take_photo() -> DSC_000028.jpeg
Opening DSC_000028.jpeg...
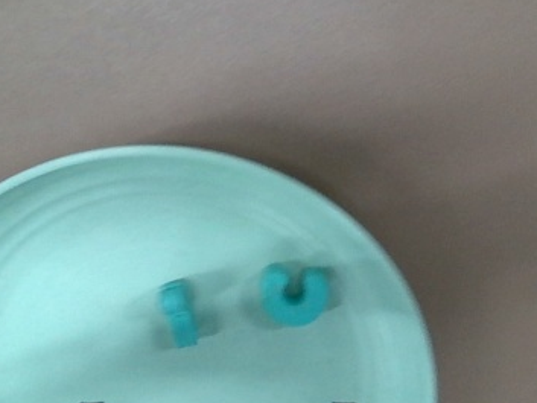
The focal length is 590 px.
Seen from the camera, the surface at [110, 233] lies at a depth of 21cm.
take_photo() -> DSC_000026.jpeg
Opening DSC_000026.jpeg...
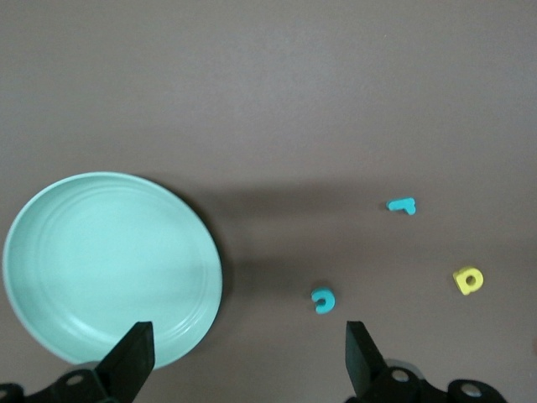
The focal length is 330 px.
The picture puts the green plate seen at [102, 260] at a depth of 31cm.
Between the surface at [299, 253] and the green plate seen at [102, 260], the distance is 19cm.
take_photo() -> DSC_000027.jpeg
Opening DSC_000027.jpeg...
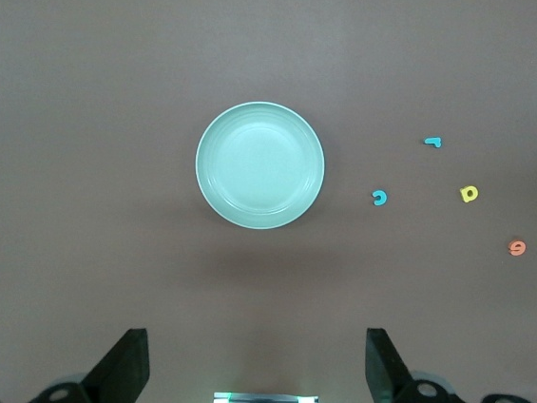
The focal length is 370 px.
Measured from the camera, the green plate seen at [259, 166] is 59cm away.
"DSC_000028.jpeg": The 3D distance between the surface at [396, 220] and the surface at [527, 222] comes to 5cm.
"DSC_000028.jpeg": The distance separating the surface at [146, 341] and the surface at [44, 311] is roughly 4cm.
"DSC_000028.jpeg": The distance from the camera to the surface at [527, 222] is 23cm.
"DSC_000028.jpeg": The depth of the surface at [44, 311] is 22cm.
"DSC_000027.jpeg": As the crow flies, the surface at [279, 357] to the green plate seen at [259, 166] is 35cm.
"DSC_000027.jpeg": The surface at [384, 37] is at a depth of 54cm.
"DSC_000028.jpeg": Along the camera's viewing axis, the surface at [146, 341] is 22cm out.
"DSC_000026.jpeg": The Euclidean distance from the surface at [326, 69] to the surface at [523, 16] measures 18cm.
